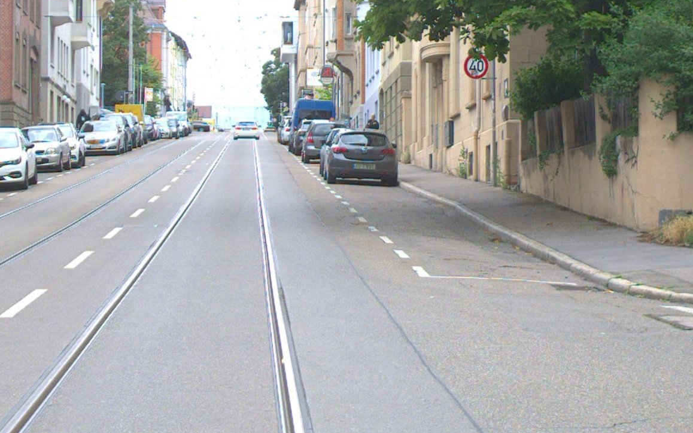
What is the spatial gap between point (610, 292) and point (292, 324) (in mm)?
5831

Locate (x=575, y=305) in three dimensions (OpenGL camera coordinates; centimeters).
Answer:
(214, -83, -1923)

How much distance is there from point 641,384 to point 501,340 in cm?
270

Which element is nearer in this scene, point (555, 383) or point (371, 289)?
point (555, 383)

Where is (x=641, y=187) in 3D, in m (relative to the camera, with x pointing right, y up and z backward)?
(4.32, 0.42, -30.17)

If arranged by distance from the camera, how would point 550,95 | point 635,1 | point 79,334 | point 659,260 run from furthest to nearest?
point 550,95 → point 635,1 → point 659,260 → point 79,334

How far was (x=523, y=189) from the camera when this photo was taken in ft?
140

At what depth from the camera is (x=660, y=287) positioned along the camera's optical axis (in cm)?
2156

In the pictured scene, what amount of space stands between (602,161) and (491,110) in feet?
58.0

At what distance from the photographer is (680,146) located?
94.2 ft

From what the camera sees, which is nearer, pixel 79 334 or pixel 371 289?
pixel 79 334

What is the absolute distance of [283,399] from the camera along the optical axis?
1220cm

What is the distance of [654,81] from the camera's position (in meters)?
28.9

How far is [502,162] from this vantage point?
4778 centimetres

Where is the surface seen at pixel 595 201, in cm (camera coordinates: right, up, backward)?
(415, 25, -3439)

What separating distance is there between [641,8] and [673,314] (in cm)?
1586

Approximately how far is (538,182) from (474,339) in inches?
1024

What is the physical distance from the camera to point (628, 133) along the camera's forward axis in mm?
31101

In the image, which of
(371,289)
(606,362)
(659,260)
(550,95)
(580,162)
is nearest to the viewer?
(606,362)

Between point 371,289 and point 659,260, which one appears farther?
point 659,260

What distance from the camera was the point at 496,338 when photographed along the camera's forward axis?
51.7 ft

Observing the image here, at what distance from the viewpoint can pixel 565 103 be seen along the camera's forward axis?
39239 mm

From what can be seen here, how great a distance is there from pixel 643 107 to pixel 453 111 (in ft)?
94.3
